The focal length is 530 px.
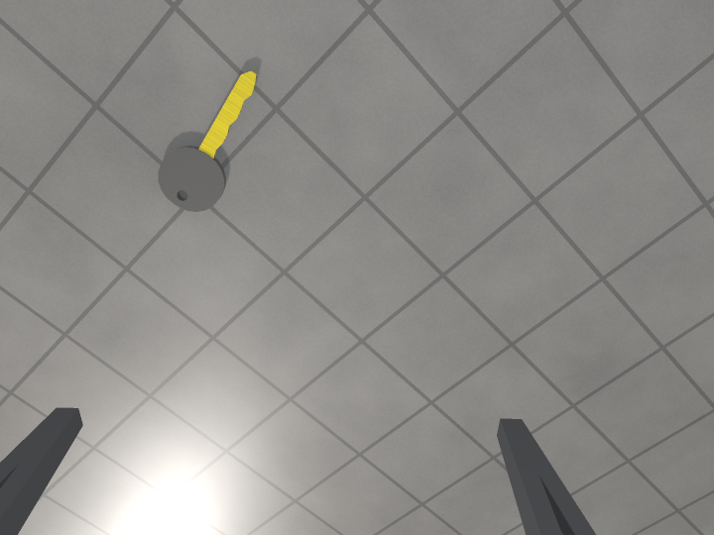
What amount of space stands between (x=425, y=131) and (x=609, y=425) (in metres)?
0.157

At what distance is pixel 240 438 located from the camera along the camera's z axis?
24.6 centimetres

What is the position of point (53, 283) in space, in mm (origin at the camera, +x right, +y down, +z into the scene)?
(-122, 7, 214)

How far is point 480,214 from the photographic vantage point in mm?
199

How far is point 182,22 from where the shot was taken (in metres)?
0.173

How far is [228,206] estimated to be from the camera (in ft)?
0.653

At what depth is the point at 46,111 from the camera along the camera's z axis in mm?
186

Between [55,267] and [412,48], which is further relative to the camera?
[55,267]

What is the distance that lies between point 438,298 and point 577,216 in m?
0.060

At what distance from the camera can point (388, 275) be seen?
0.210m

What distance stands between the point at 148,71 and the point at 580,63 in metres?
0.144

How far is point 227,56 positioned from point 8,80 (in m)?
0.076

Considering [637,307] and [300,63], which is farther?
[637,307]

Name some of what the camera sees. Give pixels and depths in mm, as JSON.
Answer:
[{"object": "key", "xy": [201, 160], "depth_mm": 189}]

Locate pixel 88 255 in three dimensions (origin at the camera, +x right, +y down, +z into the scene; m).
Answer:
(-0.105, -0.005, 0.209)

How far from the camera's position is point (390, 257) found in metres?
0.207

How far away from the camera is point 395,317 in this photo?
21.8 cm

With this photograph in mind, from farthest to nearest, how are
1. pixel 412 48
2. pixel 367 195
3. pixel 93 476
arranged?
pixel 93 476
pixel 367 195
pixel 412 48
